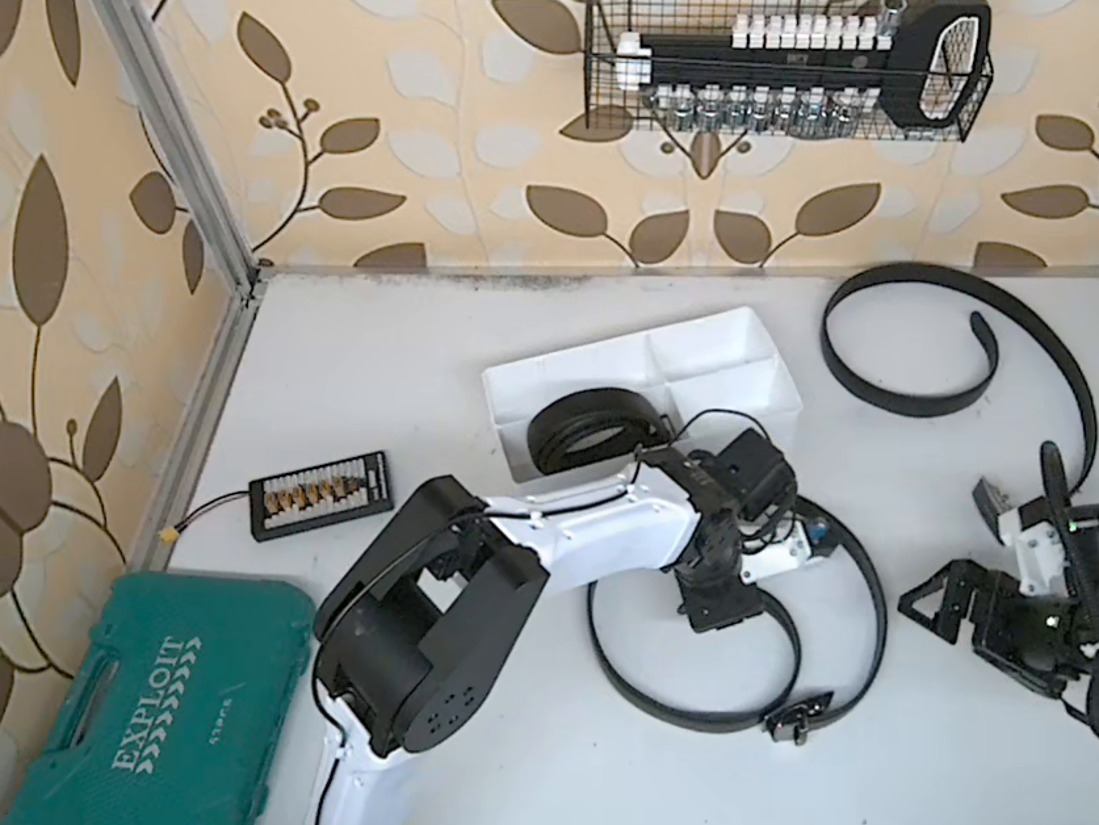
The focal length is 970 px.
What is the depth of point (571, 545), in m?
0.57
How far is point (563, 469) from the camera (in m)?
0.97
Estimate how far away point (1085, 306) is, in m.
1.19
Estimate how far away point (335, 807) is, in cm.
58.5
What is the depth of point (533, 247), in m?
1.23
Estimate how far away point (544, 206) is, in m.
1.19
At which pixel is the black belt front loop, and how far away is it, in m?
(578, 430), 0.955 m
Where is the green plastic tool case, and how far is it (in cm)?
(175, 775), 80.6 cm
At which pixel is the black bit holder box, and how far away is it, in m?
(292, 505), 0.997 m
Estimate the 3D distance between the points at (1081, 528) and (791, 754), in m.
0.34
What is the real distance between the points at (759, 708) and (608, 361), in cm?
40.1
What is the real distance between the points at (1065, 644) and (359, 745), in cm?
50.8
